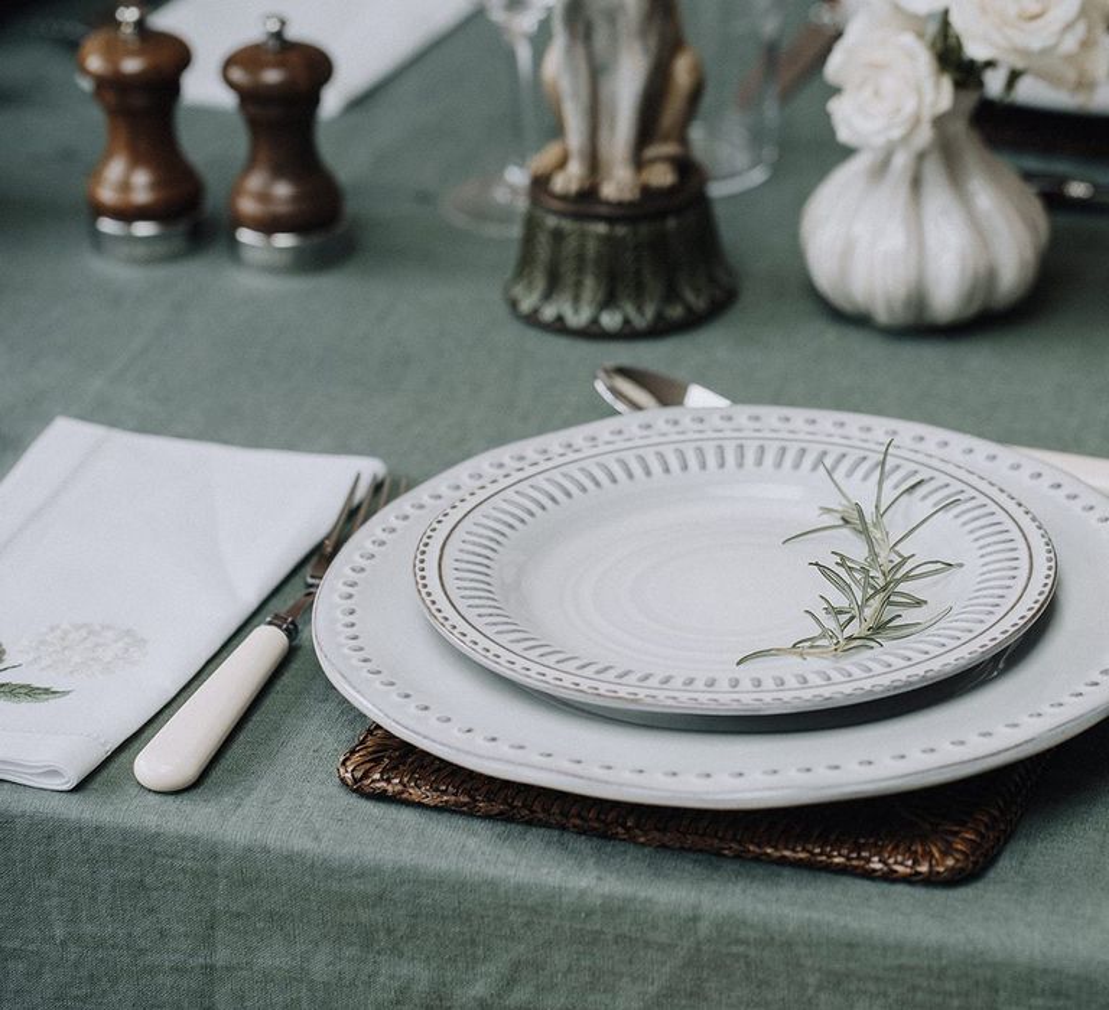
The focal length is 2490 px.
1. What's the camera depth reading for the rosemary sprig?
84.8 cm
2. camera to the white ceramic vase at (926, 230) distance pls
117.4 cm
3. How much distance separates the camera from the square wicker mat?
78.9 cm
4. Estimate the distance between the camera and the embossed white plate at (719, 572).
88.8 cm
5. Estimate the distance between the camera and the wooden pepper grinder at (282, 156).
130.1 cm
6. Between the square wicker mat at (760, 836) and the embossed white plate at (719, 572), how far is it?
12.8 cm
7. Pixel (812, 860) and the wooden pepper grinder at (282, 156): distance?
63.7 cm
